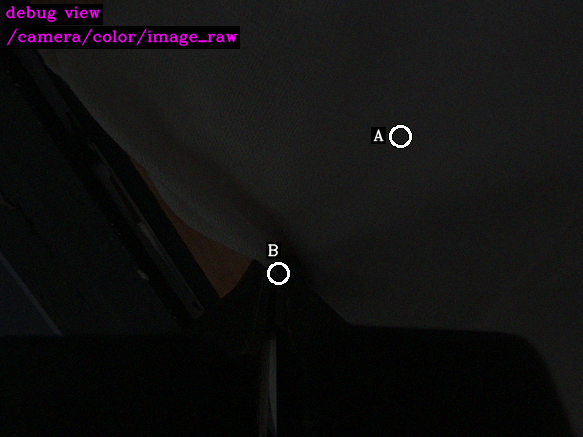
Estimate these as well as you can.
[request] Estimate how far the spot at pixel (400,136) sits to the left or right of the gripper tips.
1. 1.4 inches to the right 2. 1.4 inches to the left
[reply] 1
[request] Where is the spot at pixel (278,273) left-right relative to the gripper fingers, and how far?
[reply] 0.1 inches to the right
